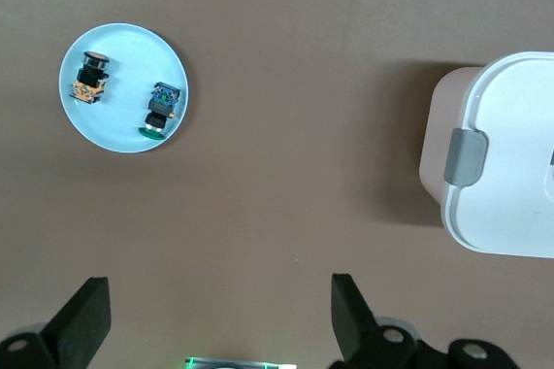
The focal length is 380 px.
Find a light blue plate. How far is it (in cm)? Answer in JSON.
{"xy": [143, 60], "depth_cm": 53.9}
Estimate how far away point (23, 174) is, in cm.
58.4
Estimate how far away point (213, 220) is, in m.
0.60
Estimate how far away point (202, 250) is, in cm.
61.2
